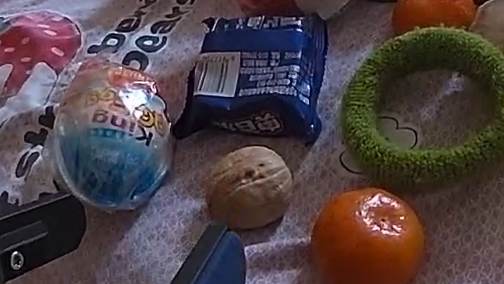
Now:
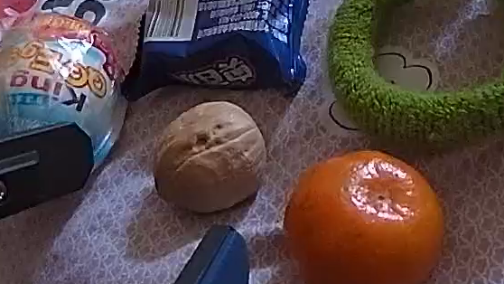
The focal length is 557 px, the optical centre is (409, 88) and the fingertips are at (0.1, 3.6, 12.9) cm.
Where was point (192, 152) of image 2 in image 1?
[241, 183]
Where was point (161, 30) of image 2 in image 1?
[208, 86]
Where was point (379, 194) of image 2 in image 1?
[382, 217]
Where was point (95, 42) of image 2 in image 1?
[156, 91]
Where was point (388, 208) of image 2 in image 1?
[387, 227]
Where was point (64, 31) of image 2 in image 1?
[132, 80]
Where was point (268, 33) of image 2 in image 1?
[296, 97]
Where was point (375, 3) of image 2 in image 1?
[378, 79]
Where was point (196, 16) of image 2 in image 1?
[238, 78]
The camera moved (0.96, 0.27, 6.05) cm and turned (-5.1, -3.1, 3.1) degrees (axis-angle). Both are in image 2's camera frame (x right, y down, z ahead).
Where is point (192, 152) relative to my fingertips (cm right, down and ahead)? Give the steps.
Match in image 1: (241, 183)
Lens distortion: noticeable, but triangulation still works here
Without the rotation = (241, 183) rotated by (5.1, 3.1, -3.1) degrees = (279, 140)
Disparity in x = 279 - 192 = 87 px
Pixels from centre = 279 - 409 = -130 px
Depth = (focal length * move right - pixels from centre * move ahead) / disparity = (557 * 0.96 - (-130) * 6.05) / 87 = (534.72 - (-786.5)) / 87 = 1321.22 / 87 = 15.2 cm
Right of the camera ~ -6.3 cm
Down from the camera ~ 1.9 cm
Offset = (right, down, depth) - fingertips = (-6.3, 1.9, 15.2) - (0.1, 3.6, 12.9) = (-6.4, -1.7, 2.3) cm
Between the fingers? no
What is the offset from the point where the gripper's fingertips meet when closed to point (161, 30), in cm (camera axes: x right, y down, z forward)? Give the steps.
Match in image 1: (208, 86)
Lens distortion: too large to triangulate
Estimated depth ~ 18.0 cm
Right of the camera ~ -8.7 cm
Down from the camera ~ -2.0 cm
Offset = (right, down, depth) - fingertips = (-8.7, -2.0, 18.0) - (0.1, 3.6, 12.9) = (-8.8, -5.6, 5.1) cm
Between the fingers? no
